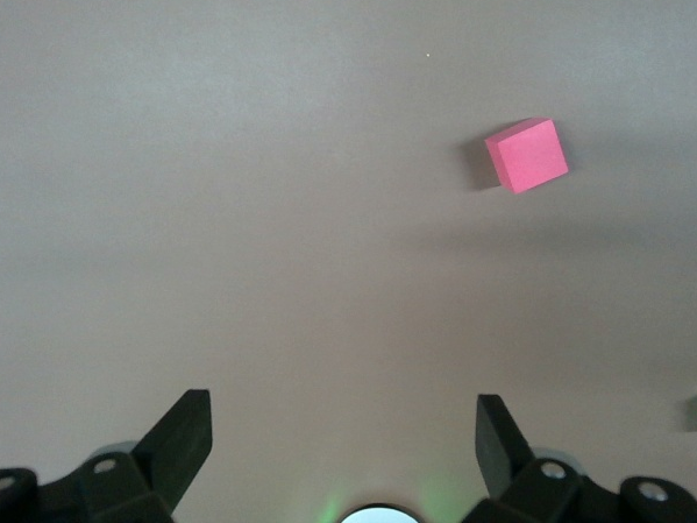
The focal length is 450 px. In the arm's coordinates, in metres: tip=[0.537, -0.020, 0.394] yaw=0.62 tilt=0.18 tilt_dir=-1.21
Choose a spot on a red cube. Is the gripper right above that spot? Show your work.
Red cube: pixel (527, 157)
Spot straight below the gripper: (378, 215)
Offset right in the image ≈ 0.158 m
Offset up in the image ≈ 0.070 m
Image right, in the arm's axes = (cos(yaw), sin(yaw)) = (cos(0.62), sin(0.62)) = (0.814, 0.581)
Image up, in the arm's axes = (-sin(yaw), cos(yaw)) = (-0.581, 0.814)
Move = offset right × image right + offset up × image up = 0.158 × (0.814, 0.581) + 0.070 × (-0.581, 0.814) = (0.088, 0.149) m
Goal = tip + move = (0.537, -0.020) + (0.088, 0.149) = (0.625, 0.129) m
Distance to move = √(0.088² + 0.149²) = 0.173 m
Lined up (within 0.02 m)? 0.173 ≥ 0.02, so no
